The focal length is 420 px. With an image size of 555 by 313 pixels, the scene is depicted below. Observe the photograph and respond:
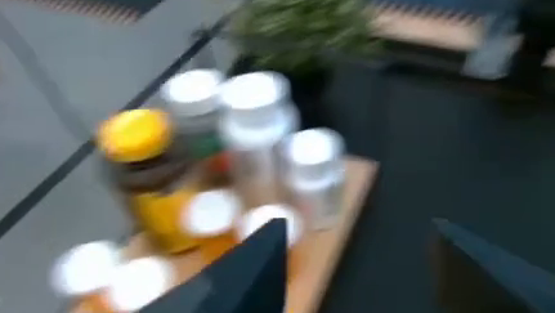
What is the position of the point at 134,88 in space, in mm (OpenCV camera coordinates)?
(-706, -339, 2165)

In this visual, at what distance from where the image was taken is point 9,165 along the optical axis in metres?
1.849

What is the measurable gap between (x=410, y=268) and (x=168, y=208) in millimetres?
248

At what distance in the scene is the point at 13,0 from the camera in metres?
2.993

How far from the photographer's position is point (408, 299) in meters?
0.396

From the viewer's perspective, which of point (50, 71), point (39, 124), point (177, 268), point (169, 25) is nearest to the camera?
point (177, 268)

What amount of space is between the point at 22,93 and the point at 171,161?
2.246 metres

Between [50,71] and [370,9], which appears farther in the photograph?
[50,71]

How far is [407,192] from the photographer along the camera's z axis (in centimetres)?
49.1

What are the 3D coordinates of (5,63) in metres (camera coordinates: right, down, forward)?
(-1.483, -0.506, 2.438)

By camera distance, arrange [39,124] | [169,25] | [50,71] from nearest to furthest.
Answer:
[39,124], [50,71], [169,25]

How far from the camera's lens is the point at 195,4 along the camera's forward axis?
2762 mm

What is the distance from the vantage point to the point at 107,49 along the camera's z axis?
8.052 ft

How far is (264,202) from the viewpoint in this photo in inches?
16.79

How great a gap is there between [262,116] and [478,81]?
42.2 cm

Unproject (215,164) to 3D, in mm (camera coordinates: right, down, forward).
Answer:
(-62, 8, 435)

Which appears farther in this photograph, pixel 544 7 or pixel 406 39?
pixel 406 39

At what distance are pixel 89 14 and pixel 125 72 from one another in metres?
0.783

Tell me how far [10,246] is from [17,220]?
11.8 centimetres

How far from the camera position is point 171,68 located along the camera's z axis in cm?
225.6

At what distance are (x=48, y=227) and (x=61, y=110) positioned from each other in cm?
72.5

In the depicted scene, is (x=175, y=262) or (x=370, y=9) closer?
(x=175, y=262)

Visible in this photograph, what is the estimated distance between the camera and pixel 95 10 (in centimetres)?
281.3
